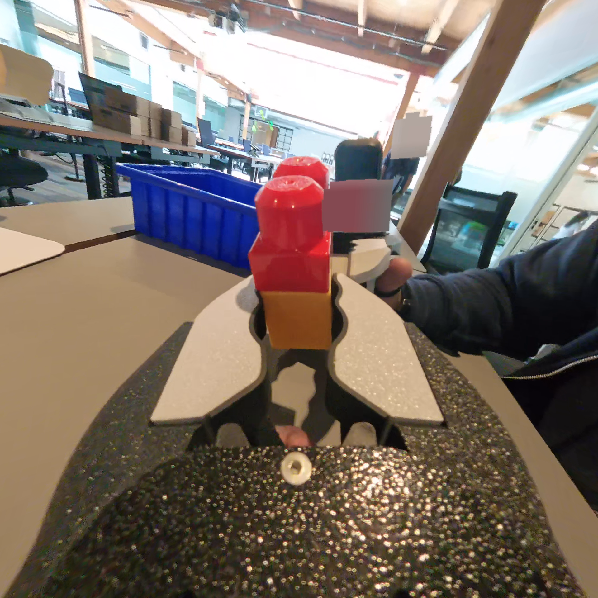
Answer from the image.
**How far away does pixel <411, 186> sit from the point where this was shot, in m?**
2.938 m

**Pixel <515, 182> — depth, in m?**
3.093 m

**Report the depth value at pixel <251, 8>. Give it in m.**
4.615 m

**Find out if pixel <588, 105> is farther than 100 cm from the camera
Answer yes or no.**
Yes

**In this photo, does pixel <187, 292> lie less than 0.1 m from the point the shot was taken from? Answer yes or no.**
No

